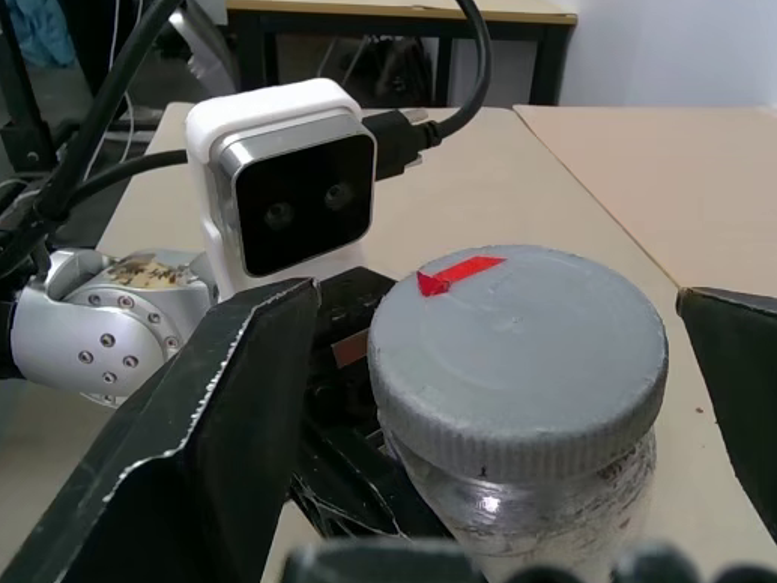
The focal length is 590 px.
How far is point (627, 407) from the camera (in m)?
0.086
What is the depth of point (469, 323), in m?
0.098
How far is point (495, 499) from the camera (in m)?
0.086
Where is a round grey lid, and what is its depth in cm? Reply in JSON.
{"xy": [522, 373], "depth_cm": 8.9}
